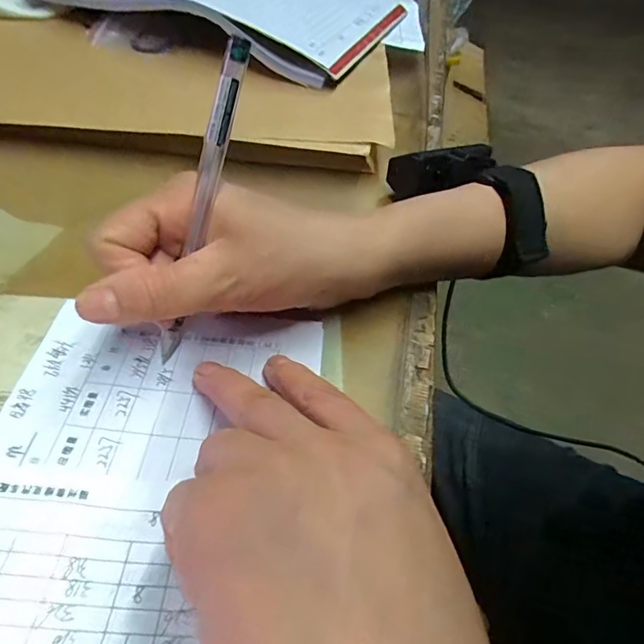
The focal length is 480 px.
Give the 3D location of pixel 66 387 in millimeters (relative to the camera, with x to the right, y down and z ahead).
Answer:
(-112, 29, 210)

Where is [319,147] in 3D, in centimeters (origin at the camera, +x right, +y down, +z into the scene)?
(-0.2, -11.6, 32.0)

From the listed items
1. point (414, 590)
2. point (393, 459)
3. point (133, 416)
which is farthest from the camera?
point (133, 416)

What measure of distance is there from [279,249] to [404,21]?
39.5cm

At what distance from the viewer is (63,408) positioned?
0.20m

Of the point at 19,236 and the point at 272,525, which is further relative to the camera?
the point at 19,236

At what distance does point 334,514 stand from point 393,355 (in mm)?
132

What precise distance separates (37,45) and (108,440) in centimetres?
39.1

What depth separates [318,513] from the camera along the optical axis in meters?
0.12

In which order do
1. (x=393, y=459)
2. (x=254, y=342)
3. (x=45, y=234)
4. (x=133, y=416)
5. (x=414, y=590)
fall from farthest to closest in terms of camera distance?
1. (x=45, y=234)
2. (x=254, y=342)
3. (x=133, y=416)
4. (x=393, y=459)
5. (x=414, y=590)

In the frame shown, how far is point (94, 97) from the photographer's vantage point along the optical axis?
0.40 m

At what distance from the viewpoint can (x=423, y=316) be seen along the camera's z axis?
267 mm

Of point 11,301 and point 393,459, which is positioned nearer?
point 393,459

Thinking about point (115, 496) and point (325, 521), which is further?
point (115, 496)

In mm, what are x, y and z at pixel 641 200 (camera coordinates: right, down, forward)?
(189, -72, 284)

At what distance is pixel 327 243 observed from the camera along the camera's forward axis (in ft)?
0.69

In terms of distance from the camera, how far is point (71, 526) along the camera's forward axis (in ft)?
0.56

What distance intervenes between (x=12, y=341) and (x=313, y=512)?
0.617ft

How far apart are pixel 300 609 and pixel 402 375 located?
0.15 metres

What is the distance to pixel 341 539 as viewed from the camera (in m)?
0.11

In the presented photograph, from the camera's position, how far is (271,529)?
115mm

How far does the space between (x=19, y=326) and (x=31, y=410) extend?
0.189 ft

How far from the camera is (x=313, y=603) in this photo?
0.334 ft
